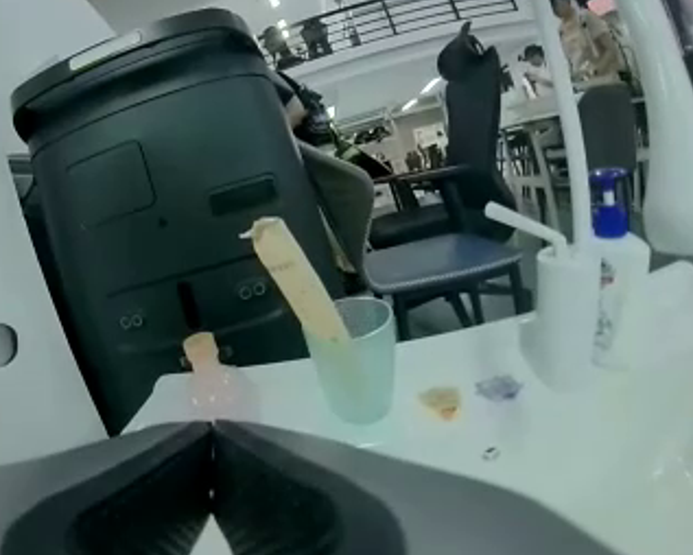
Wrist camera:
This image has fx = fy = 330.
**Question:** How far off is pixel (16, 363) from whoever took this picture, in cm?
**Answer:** ~31 cm

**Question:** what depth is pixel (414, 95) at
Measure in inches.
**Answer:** ~202 in

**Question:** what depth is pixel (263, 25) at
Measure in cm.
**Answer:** ~461 cm

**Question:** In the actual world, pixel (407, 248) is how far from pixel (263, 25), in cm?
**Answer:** ~561 cm

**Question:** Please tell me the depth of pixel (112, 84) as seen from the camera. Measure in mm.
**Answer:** ~394 mm

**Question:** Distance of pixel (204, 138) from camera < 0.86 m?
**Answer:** yes

